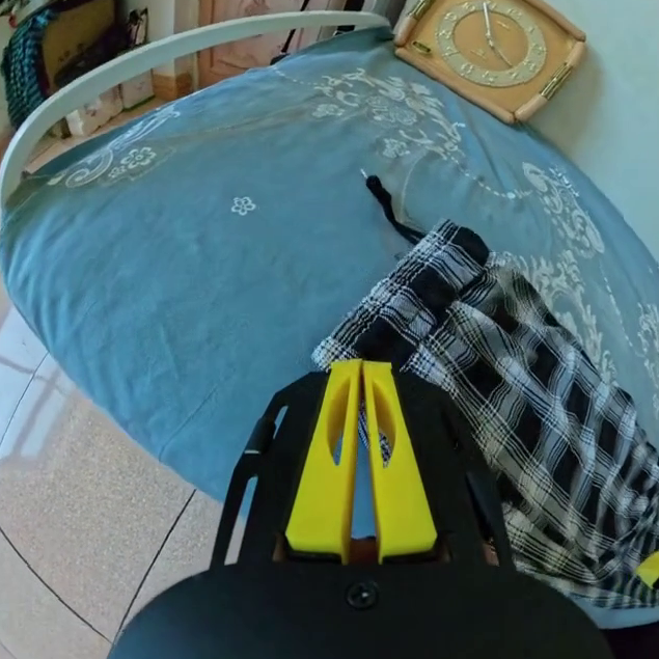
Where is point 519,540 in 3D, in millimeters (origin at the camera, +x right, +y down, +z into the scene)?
(188, 206, 200)

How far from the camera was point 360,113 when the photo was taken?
0.440 m

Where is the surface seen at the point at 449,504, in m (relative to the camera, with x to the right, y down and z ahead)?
(0.030, 0.043, 0.060)

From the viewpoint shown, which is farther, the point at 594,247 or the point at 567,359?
the point at 594,247

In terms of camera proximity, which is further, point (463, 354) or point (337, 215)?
point (337, 215)

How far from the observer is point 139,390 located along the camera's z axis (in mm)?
215

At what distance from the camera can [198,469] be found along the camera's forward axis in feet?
0.679

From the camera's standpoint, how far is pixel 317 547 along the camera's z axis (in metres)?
0.055

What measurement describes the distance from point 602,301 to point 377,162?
0.501 metres

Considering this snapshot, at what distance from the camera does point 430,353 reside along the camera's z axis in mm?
245

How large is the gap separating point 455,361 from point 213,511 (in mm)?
811

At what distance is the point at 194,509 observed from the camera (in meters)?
0.700

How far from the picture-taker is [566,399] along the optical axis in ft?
0.971

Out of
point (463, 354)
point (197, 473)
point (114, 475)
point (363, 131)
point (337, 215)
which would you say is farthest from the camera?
point (114, 475)

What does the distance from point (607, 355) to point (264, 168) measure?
0.618m

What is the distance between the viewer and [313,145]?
0.372 metres

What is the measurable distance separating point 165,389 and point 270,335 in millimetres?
99

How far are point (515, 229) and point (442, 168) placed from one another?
155 mm

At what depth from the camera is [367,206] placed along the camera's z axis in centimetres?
34.2

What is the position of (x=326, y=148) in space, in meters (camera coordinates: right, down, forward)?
(-0.010, -0.254, 0.374)

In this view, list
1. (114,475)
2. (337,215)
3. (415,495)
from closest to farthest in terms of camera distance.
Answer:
(415,495)
(337,215)
(114,475)

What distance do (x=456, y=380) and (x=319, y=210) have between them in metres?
0.234
